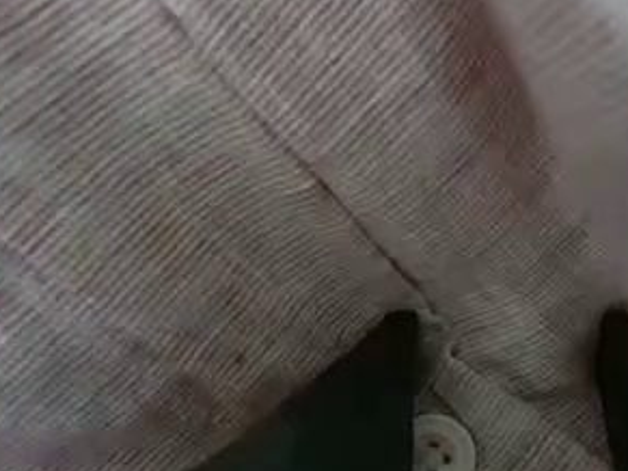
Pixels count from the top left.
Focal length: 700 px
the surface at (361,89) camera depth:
9.9 centimetres
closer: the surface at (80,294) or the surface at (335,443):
the surface at (335,443)
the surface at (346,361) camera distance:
8.4 centimetres
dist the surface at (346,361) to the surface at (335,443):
1.9 centimetres
